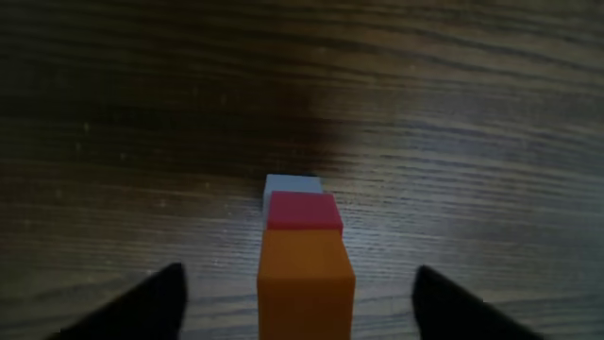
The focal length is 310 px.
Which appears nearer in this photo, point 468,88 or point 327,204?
point 327,204

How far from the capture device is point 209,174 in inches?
5.91

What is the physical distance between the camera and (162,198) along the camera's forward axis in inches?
6.03

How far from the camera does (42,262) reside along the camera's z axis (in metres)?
0.161

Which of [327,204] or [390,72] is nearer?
[327,204]

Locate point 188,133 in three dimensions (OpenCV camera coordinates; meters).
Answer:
(-0.051, -0.018, 0.144)

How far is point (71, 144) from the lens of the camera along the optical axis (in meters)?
0.144

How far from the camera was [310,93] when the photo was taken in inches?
5.54

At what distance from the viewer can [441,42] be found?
0.136 metres

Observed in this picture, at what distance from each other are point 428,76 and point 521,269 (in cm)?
12.4

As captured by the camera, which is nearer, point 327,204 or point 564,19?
point 327,204

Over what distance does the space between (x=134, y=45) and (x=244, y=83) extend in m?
0.050

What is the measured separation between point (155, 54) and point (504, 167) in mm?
176

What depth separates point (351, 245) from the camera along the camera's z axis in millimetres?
164

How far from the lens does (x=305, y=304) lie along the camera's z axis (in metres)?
0.080

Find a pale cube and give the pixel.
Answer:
(291,184)

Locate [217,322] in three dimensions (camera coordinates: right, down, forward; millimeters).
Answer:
(-45, 88, 176)

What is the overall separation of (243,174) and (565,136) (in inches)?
6.31
